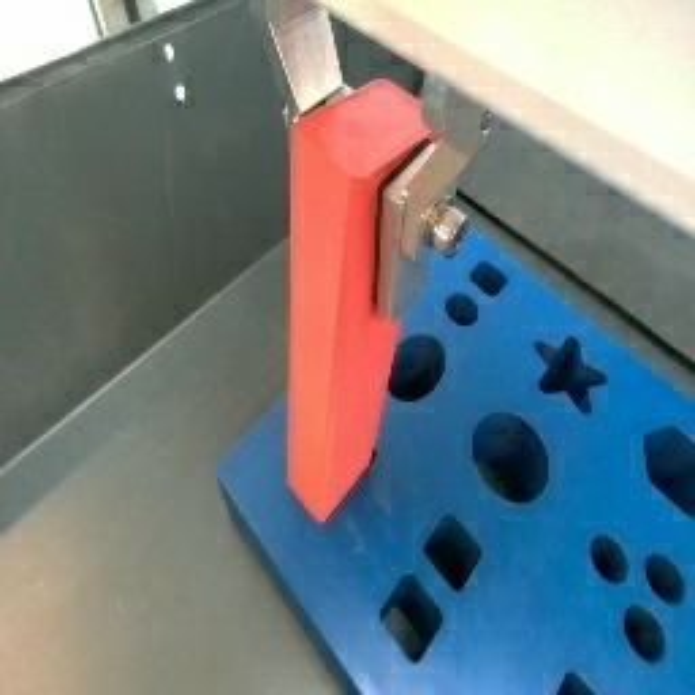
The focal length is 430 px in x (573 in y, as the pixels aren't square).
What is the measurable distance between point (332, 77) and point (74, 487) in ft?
0.844

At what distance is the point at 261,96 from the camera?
32.5 centimetres

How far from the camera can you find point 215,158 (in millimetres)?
315

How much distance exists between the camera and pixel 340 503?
217 millimetres

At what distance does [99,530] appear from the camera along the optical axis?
0.257m

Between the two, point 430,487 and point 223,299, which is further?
point 223,299

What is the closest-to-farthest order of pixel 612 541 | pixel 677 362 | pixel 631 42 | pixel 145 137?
pixel 631 42
pixel 612 541
pixel 145 137
pixel 677 362

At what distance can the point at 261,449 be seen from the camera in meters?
0.233

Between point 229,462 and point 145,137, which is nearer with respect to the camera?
point 229,462

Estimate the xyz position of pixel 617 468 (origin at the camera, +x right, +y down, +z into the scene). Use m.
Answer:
(0.155, 0.051, 0.234)

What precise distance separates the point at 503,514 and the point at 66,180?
0.288 meters

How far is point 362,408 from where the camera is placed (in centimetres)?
17.4

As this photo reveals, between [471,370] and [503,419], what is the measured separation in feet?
0.095

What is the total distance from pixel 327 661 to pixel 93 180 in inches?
9.92

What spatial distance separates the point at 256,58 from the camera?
12.28 inches

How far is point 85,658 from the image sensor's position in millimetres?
225

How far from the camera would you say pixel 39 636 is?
0.229m

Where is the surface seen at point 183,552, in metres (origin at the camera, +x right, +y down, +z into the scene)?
(-0.094, 0.092, 0.253)

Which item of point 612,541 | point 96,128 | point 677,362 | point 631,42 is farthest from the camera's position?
point 677,362

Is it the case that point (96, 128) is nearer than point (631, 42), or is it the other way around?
point (631, 42)

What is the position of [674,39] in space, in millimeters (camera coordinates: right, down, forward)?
(48, -33, 61)

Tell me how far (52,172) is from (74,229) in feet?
0.090

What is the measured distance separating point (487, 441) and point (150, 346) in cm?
24.8
